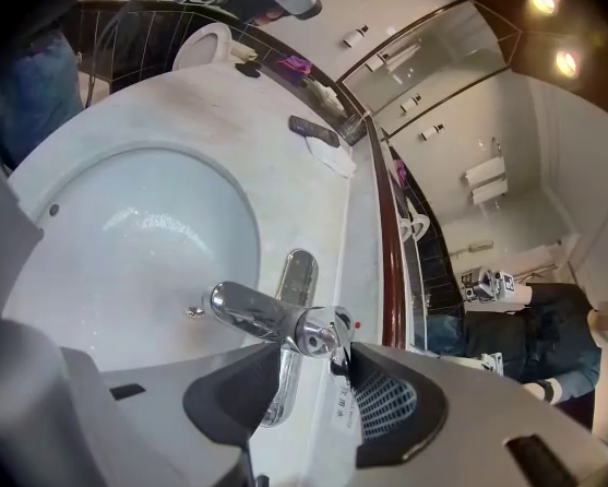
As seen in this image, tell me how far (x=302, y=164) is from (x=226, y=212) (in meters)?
0.22

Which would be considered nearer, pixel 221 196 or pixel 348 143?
pixel 221 196

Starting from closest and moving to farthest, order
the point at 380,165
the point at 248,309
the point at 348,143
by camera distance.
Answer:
1. the point at 248,309
2. the point at 380,165
3. the point at 348,143

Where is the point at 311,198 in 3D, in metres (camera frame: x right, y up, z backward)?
(0.017, 0.102, -0.367)

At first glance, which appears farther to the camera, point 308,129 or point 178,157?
point 308,129

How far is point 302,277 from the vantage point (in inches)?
10.54

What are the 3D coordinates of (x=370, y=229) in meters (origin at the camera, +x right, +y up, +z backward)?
(0.136, 0.029, -0.323)

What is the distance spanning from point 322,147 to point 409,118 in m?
0.99

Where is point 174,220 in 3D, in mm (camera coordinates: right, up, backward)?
(-266, 52, -293)

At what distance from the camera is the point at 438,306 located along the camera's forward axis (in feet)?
5.58

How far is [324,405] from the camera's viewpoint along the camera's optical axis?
0.603 ft

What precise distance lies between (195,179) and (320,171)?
30.0cm

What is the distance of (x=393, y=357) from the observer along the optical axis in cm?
6.4

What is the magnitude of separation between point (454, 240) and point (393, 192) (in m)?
1.60

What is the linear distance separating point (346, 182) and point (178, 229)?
1.535ft

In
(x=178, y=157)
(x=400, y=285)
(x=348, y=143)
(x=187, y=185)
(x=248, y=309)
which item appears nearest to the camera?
(x=248, y=309)

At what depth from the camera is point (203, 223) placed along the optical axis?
31.0 cm

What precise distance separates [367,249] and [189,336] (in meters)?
0.40

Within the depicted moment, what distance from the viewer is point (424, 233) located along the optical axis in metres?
1.32

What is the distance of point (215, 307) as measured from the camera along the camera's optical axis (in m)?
0.10

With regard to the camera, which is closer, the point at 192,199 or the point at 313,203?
the point at 192,199

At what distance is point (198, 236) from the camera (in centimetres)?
31.3

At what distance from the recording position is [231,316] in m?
0.11
